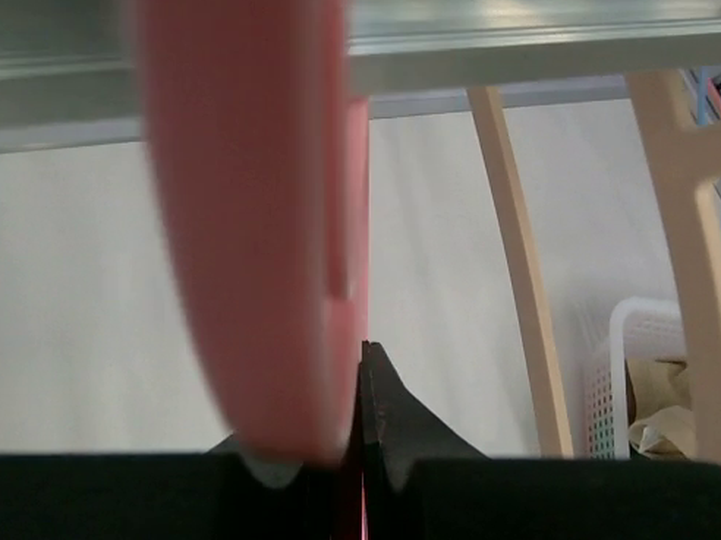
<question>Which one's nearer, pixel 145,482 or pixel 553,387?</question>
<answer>Pixel 145,482 is closer.</answer>
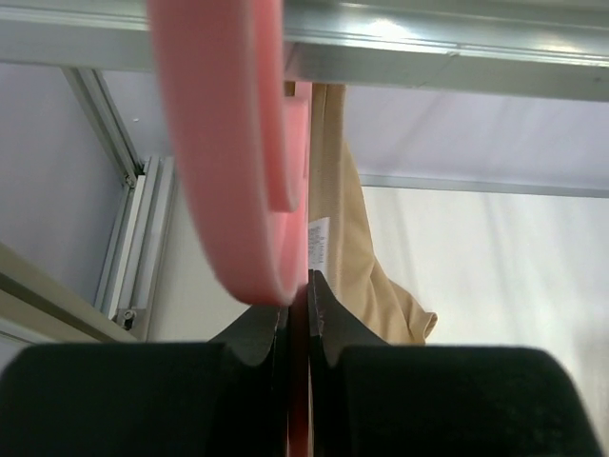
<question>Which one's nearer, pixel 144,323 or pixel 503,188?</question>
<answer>Pixel 144,323 is closer.</answer>
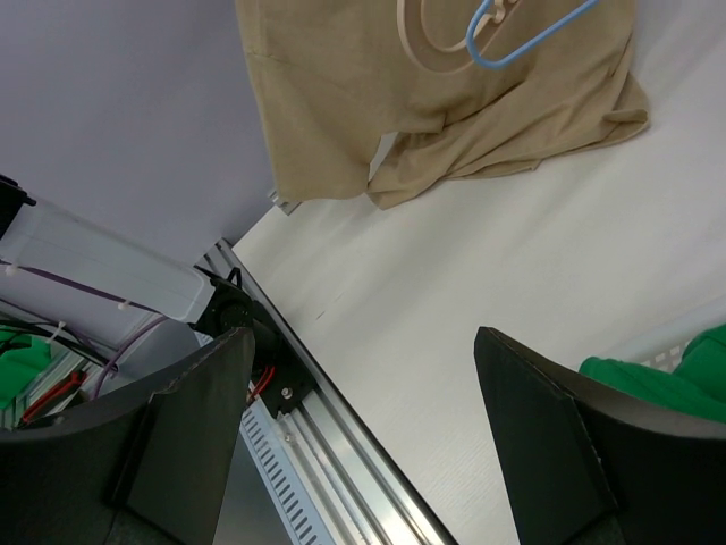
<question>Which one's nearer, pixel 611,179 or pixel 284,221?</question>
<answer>Pixel 611,179 is closer.</answer>
